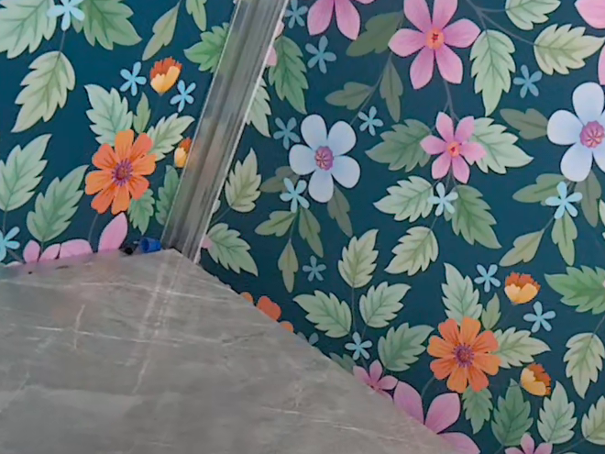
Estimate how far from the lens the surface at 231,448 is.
I'd say 20.2 in.

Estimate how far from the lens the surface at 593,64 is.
I'd say 23.7 in.

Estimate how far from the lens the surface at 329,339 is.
I'd say 30.6 in.

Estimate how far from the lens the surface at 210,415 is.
I'd say 21.3 in.

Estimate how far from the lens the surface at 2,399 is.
I'd say 18.9 in.

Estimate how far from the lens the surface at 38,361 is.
I'd say 20.9 in.

